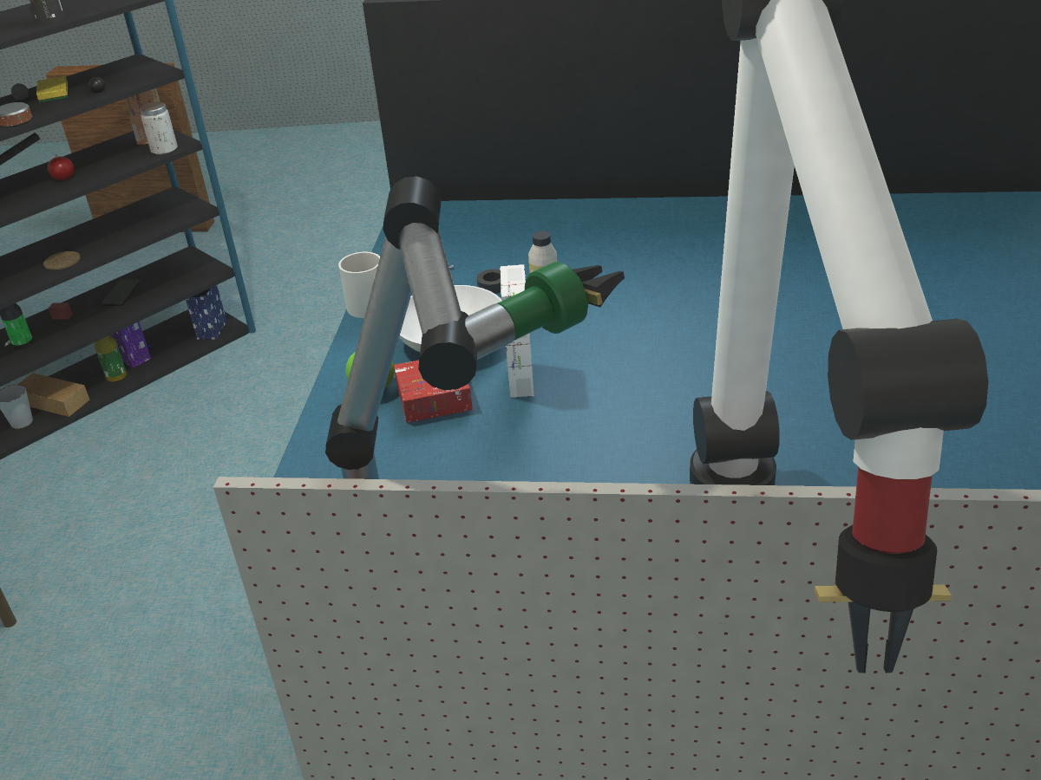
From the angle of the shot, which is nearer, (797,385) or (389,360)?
(389,360)

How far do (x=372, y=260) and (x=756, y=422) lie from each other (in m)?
0.79

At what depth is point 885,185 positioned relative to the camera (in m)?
0.90

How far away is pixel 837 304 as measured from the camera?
0.88 meters

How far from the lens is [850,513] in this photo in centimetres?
126.7

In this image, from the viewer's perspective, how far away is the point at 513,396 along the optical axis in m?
1.64

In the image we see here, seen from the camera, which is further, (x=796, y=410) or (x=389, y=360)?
(x=796, y=410)

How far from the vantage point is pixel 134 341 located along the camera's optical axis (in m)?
3.28

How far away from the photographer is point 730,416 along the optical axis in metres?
1.35

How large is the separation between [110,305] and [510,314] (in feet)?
7.84

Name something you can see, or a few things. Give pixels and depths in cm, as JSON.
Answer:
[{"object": "box", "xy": [426, 396], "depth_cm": 159.1}, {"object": "mug", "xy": [358, 280], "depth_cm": 181.5}]

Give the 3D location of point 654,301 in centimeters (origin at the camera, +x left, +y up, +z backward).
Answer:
(-22.6, 15.0, -183.9)

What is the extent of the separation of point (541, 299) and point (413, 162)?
1.12 meters

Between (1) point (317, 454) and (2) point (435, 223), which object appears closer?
(2) point (435, 223)

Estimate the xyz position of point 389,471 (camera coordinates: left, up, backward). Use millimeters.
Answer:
(182, -114, -1521)

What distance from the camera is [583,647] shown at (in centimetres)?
145.3

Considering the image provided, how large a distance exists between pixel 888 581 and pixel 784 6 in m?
0.51

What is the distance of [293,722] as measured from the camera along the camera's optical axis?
161.6cm
